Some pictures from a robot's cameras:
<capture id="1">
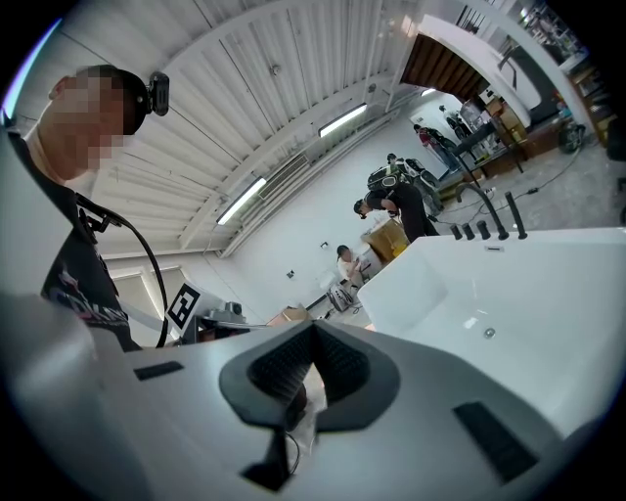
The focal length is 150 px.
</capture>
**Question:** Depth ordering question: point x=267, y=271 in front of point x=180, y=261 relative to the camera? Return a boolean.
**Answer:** False

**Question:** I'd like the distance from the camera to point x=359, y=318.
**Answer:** Approximately 1.95 m.

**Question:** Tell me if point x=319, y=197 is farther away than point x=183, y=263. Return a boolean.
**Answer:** True

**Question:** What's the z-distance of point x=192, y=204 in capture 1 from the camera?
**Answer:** Approximately 1.82 m.

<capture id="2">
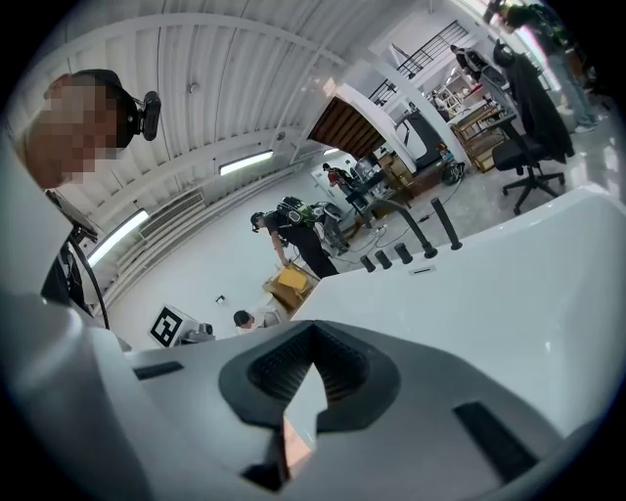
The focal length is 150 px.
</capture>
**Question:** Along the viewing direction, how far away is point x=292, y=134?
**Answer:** Approximately 2.77 m.

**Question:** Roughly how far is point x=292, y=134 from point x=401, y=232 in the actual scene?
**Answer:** Approximately 2.93 m.

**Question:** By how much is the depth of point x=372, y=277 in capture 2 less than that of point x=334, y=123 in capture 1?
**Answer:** 1.32 m.

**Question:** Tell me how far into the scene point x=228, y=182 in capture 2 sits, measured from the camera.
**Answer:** Approximately 2.65 m.

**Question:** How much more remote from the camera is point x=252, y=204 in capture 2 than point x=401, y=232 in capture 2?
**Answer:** Approximately 1.40 m.

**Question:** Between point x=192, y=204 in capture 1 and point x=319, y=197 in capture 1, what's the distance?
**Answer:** Approximately 2.52 m.

